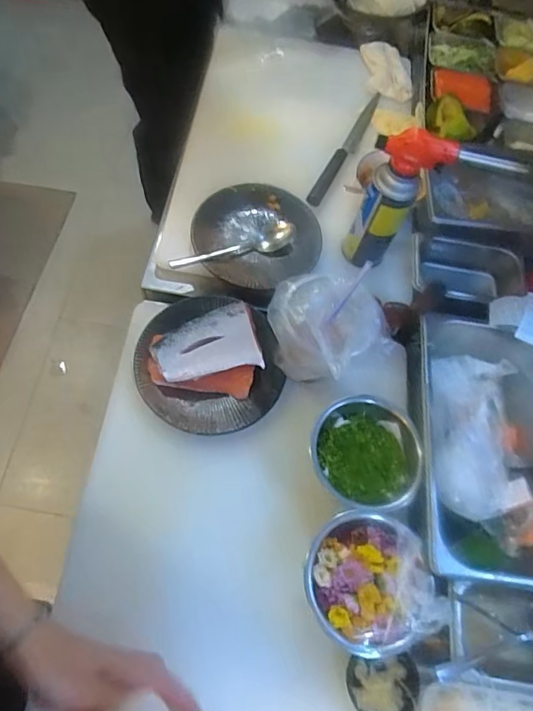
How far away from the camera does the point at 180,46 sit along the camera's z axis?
1360 millimetres

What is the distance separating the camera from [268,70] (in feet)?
3.203

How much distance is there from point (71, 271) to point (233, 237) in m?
1.147

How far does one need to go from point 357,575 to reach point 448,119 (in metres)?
0.757

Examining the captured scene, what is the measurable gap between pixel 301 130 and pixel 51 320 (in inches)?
40.87

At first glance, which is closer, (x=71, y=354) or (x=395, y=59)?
(x=395, y=59)

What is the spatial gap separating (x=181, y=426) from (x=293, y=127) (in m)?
0.710

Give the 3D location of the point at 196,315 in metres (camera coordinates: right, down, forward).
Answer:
(-0.099, -0.057, 0.703)

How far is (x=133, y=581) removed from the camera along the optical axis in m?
0.580

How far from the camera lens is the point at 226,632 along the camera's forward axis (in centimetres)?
57.1

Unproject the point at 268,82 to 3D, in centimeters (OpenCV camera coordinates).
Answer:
(0.4, -53.8, 97.0)

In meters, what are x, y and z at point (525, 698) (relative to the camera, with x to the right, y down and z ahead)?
(0.261, 0.345, 0.534)

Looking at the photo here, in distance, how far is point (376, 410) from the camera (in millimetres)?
661

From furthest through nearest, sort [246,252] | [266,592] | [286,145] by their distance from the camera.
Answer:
[286,145]
[246,252]
[266,592]

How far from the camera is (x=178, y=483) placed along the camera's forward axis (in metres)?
0.621

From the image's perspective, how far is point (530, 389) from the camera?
718 millimetres

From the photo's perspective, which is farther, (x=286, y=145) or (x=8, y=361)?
(x=8, y=361)

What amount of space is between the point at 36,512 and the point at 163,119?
1230 mm

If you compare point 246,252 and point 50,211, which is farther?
point 50,211

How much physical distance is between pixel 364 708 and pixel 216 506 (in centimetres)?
25.4

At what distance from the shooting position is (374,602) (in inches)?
21.38

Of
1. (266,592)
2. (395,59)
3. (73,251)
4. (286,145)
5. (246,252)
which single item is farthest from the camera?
(73,251)

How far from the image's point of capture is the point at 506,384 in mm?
730
